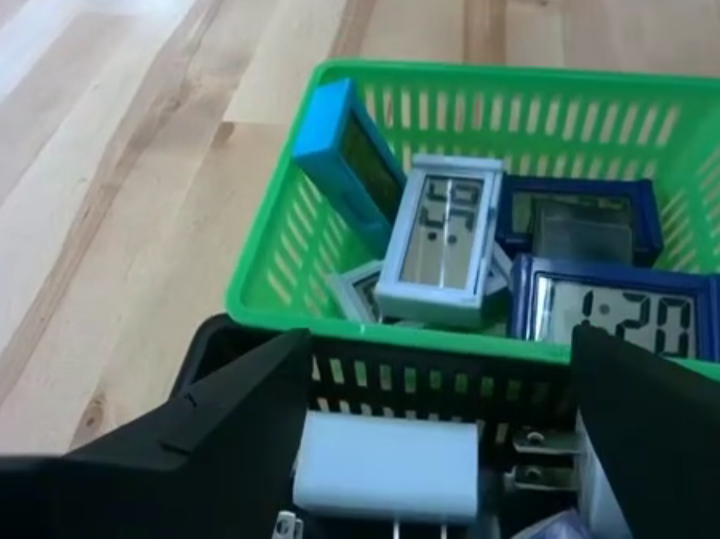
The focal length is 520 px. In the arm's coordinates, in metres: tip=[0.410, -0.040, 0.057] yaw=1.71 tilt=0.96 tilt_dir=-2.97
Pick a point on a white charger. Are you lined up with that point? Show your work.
White charger: pixel (384, 463)
Spot straight below the gripper: (439, 418)
Offset right in the image ≈ -0.015 m
Offset up in the image ≈ -0.015 m
Image right, in the arm's axes = (cos(yaw), sin(yaw)) = (cos(1.71), sin(1.71)) = (-0.139, 0.990)
Image up, in the arm's axes = (-sin(yaw), cos(yaw)) = (-0.990, -0.139)
Move = offset right × image right + offset up × image up = -0.015 × (-0.139, 0.990) + (-0.015) × (-0.990, -0.139) = (0.017, -0.013) m
New position = tip + move = (0.410, -0.040) + (0.017, -0.013) = (0.427, -0.053) m
Length of the move = √(0.017² + (-0.013)²) = 0.021 m
Lined up (within 0.02 m)? 0.021 ≥ 0.02, so no
